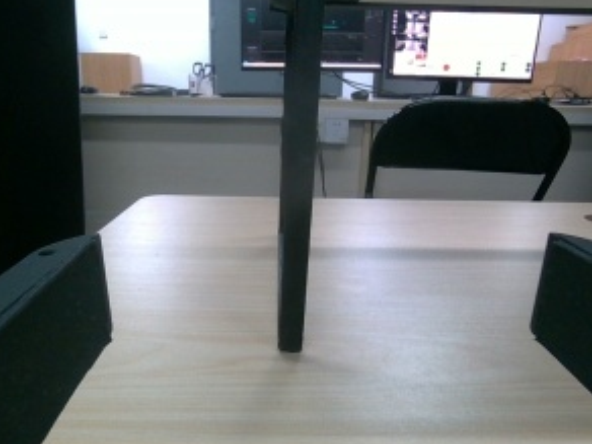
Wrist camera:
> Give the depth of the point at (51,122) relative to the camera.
122.9 cm
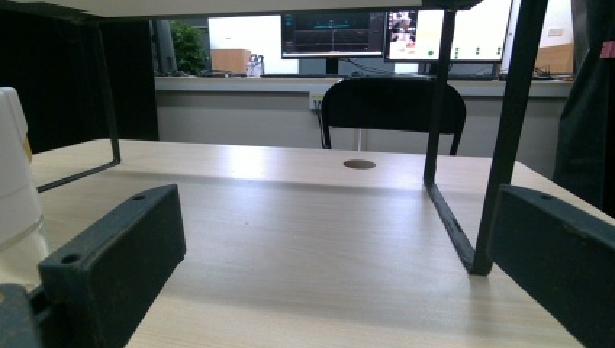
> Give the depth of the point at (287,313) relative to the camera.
22.3 cm
